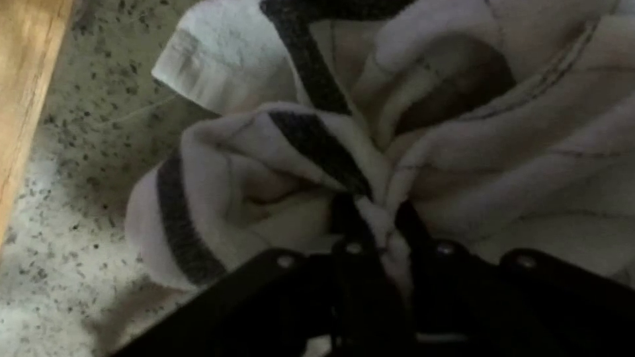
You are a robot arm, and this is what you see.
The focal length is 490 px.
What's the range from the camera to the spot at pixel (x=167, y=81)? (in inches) 7.0 in.
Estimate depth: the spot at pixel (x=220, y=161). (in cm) 15.3 cm.
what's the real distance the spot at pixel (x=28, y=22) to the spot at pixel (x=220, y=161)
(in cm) 110.7 cm.
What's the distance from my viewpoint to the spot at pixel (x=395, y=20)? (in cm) 15.2 cm.
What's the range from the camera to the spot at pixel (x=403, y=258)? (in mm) 139 mm.
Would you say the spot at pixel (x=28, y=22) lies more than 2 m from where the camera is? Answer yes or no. No.
